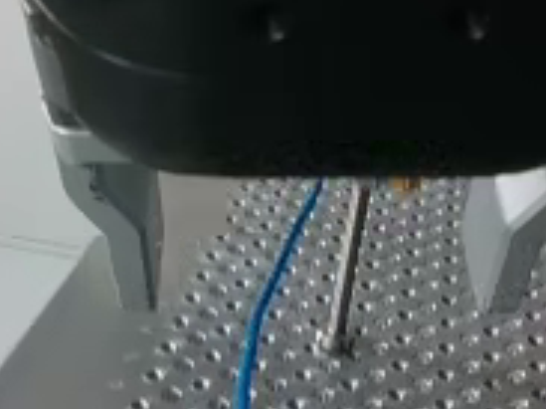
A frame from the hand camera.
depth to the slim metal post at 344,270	39 centimeters
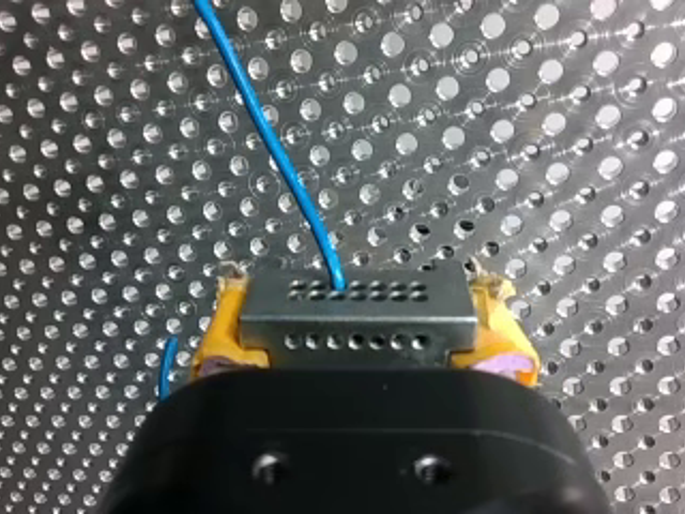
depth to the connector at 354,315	12 centimeters
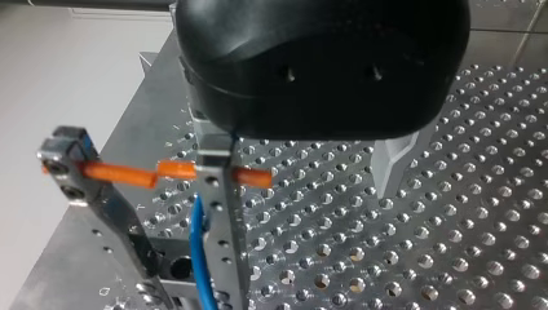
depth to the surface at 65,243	25 centimeters
